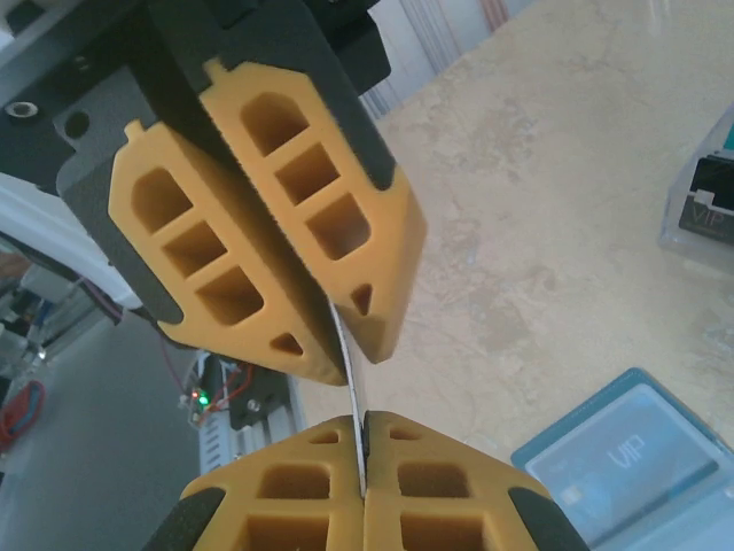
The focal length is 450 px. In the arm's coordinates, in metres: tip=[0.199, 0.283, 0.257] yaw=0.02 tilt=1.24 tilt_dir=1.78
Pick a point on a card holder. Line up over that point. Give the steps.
Card holder: pixel (619, 459)
Where the gripper would land: below the picture
Gap right in the picture ≈ 0.042 m
Gap up in the picture ≈ 0.059 m
Picture right, in the arm's axes = (cos(yaw), sin(yaw)) = (cos(0.02), sin(0.02)) = (1.000, 0.020)
Picture up, in the arm's axes = (-sin(yaw), cos(yaw)) = (-0.020, 1.000)
Move = gap right × picture right + gap up × picture up = 0.042 × (1.000, 0.020) + 0.059 × (-0.020, 1.000) = (0.041, 0.060) m
Target = tip + move = (0.199, 0.283) + (0.041, 0.060) = (0.240, 0.343) m
Distance to move = √(0.041² + 0.060²) = 0.073 m
Lined up before moving (within 0.02 m)? 0.073 ≥ 0.02, so no
